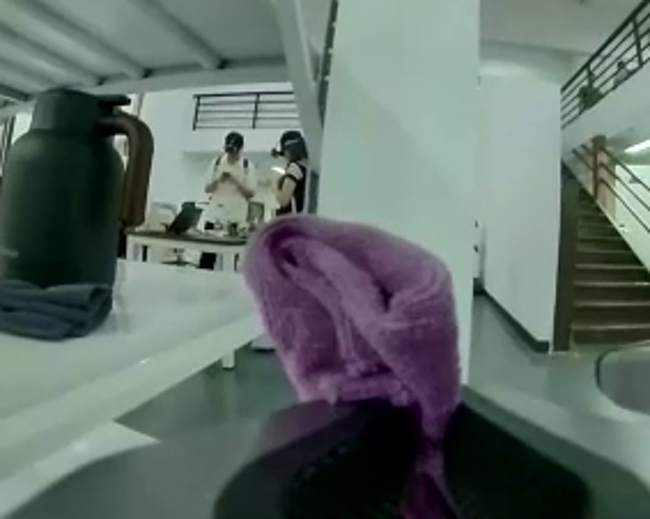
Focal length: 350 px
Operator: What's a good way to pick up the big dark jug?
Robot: Hold it by its handle and keep it upright
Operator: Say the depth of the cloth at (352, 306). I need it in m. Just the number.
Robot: 0.10
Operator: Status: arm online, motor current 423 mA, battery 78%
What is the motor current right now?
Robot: The motor current is 423 mA.
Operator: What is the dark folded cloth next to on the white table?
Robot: The dark jug with a brown handle
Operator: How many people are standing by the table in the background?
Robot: Two people are standing by the table in the background.
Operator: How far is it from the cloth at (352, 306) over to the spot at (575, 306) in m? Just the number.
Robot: 2.99
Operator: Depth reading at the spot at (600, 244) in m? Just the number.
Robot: 2.74
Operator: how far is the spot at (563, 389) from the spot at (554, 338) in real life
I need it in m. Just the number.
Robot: 0.61
